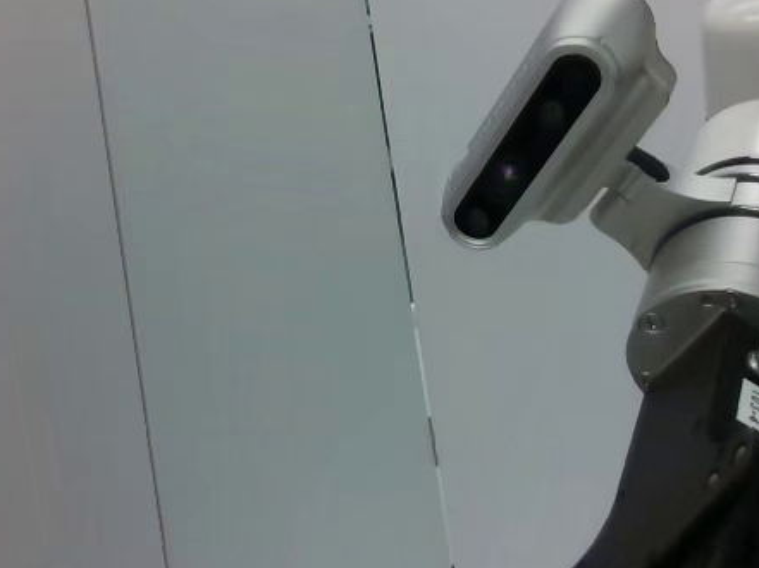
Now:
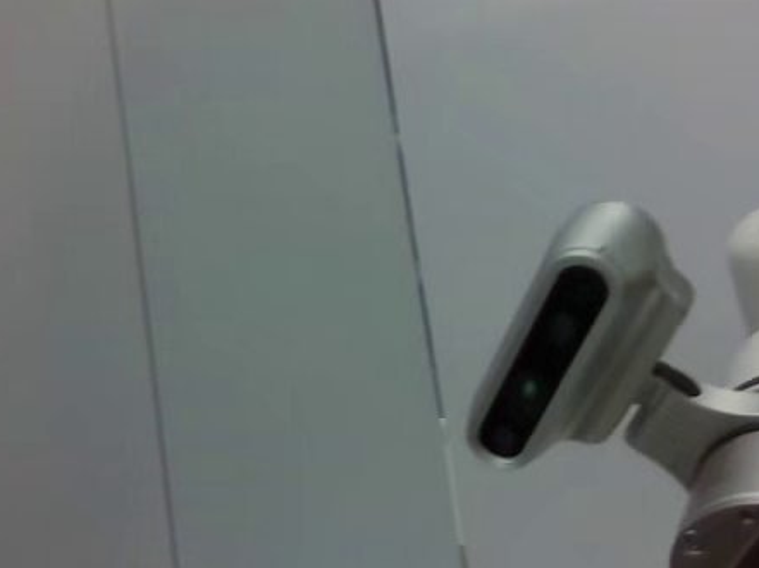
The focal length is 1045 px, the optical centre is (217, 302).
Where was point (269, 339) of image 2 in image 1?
[242, 206]
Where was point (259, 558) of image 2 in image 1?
[235, 418]
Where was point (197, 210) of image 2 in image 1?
[166, 74]
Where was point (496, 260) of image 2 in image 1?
[467, 125]
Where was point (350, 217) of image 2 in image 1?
[321, 83]
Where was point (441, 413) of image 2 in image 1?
[412, 280]
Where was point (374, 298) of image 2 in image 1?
[346, 166]
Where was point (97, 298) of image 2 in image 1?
[68, 161]
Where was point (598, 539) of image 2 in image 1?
[563, 396]
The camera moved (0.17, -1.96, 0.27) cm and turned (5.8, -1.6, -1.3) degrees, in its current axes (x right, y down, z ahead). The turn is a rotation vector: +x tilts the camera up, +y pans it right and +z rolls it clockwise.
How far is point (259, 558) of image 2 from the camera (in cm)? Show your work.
Same point in image 1: (235, 418)
Lens distortion: small
Without the rotation = (235, 418) rotated by (-5.8, 1.6, 1.3) degrees = (261, 528)
Parallax in y = 528 − 558 = -30 px
Pixels from centre = 528 − 302 = 226 px
Depth = (focal length × move down − pixels from centre × move ahead) ÷ parallax = (1045 × (-1.96) − 226 × 0.27) ÷ (-30) = (-2048.2 − 61.02) ÷ (-30) = -2109.22 ÷ (-30) = 70.3 cm
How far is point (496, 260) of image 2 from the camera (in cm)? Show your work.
Same point in image 1: (467, 125)
Lens distortion: small
Without the rotation = (467, 125) rotated by (-5.8, 1.6, 1.3) degrees = (498, 237)
Parallax in y = 237 − 260 = -23 px
Pixels from centre = 237 − 302 = -65 px
Depth = (focal length × move down − pixels from centre × move ahead) ÷ parallax = (1045 × (-1.96) − (-65) × 0.27) ÷ (-23) = (-2048.2 − (-17.55)) ÷ (-23) = -2030.65 ÷ (-23) = 88.3 cm
